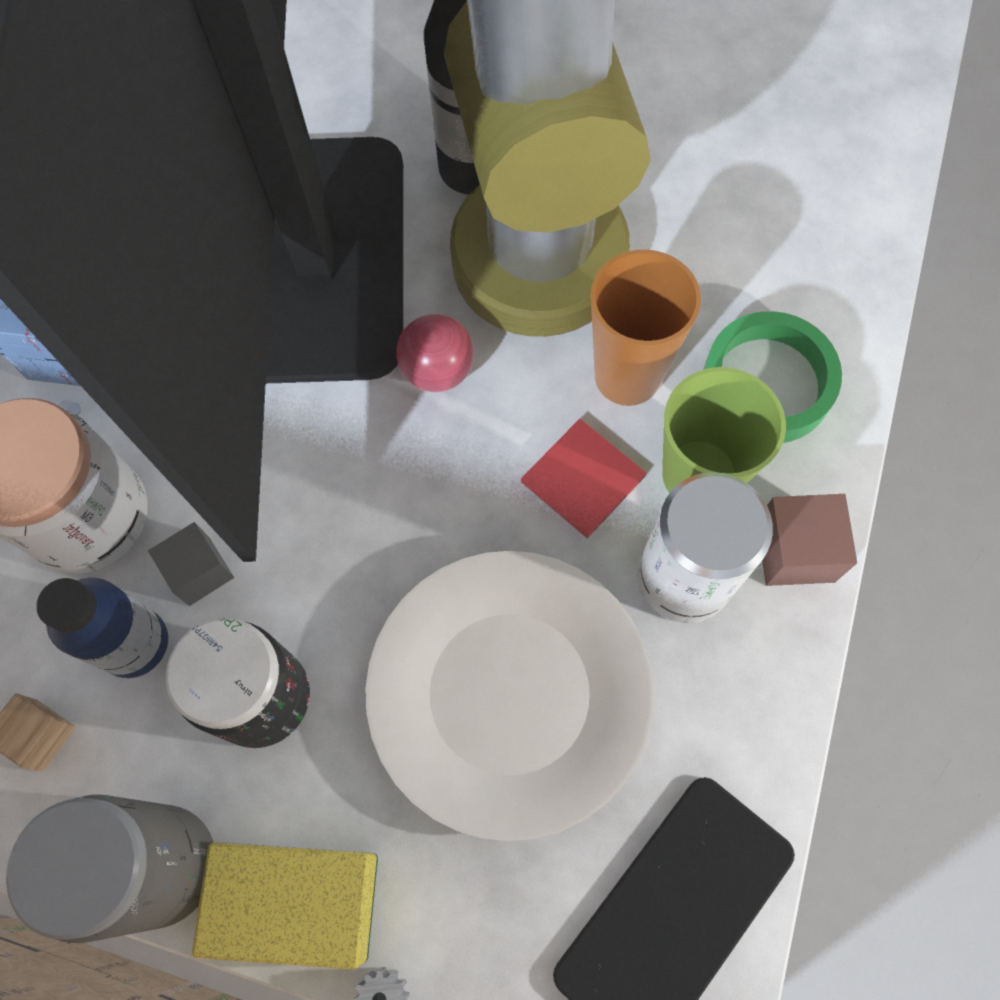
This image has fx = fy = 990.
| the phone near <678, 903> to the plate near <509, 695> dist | 0.166 metres |
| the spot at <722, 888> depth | 0.617 metres |
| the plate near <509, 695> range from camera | 0.664 metres |
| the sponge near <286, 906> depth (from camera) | 0.588 metres |
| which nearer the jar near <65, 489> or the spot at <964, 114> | the jar near <65, 489> |
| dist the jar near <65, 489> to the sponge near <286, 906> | 0.284 metres |
